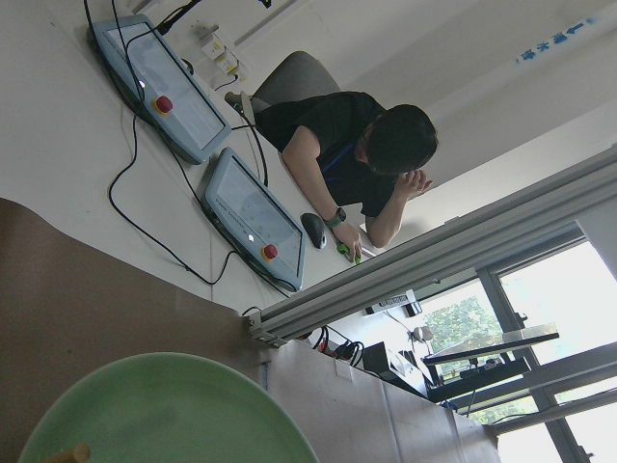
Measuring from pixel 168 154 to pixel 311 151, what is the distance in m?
0.542

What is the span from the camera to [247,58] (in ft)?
8.071

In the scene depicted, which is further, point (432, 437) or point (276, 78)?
point (276, 78)

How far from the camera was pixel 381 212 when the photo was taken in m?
1.614

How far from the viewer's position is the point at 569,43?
7.256 ft

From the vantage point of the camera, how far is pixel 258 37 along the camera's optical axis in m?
2.341

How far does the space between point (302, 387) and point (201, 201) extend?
0.401 metres

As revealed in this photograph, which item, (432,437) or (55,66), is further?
(432,437)

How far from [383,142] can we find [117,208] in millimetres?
845

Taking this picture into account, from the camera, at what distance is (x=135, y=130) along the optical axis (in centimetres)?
79.1

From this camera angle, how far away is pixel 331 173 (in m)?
1.493

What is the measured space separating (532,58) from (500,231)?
2188 mm

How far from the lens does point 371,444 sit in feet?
2.597

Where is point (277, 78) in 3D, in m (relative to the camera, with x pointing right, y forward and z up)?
(-0.121, 1.727, 0.597)

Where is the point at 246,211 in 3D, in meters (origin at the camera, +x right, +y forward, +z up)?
(-0.131, 0.942, 0.046)

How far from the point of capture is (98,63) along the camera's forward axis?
2.573 feet

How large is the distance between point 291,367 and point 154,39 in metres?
0.726

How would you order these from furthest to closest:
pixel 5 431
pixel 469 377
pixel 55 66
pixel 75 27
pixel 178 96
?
pixel 469 377, pixel 178 96, pixel 75 27, pixel 55 66, pixel 5 431

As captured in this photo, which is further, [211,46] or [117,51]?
[211,46]

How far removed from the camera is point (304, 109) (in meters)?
1.493

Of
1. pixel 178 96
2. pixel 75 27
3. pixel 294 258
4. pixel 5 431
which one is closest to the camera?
pixel 5 431

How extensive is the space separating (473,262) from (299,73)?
136.5cm

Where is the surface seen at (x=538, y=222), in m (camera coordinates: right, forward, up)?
(0.243, 0.474, 0.012)
